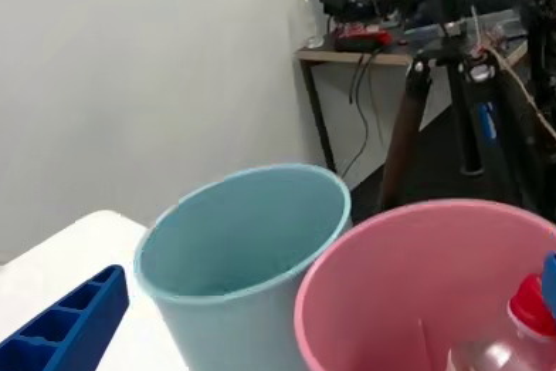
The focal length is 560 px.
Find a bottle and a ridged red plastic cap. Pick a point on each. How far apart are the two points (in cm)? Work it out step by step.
Bottle: pixel (528, 343), depth ≈ 31.0 cm
Ridged red plastic cap: pixel (529, 304), depth ≈ 31.6 cm
Offset across the image ≈ 2.0 cm
Depth offset = 31.6 - 31.0 = 0.6 cm
Distance = sqrt(offset across the image^2 + depth offset^2) = sqrt(2.0^2 + 0.6^2) = 2.1 cm
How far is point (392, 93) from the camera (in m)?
2.431
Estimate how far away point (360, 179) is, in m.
2.344
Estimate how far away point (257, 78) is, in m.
1.867
